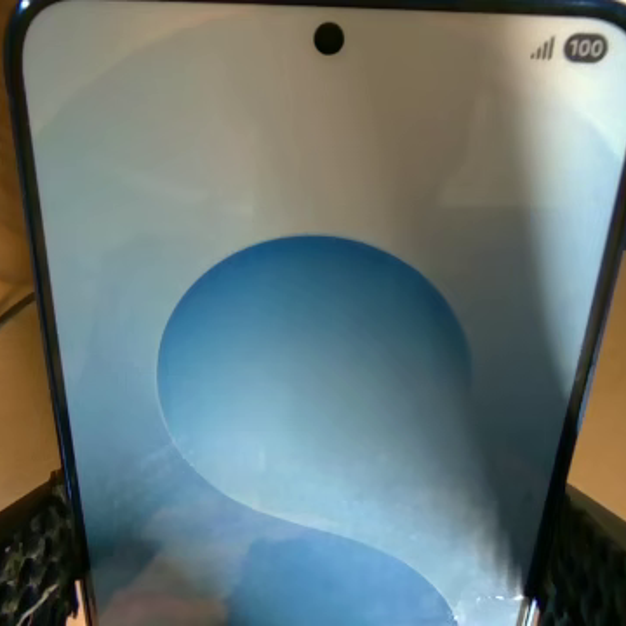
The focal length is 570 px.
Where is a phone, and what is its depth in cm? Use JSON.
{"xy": [329, 174], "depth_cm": 6.9}
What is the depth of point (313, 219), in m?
0.071
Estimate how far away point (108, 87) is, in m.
0.066
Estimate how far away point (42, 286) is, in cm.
7.5
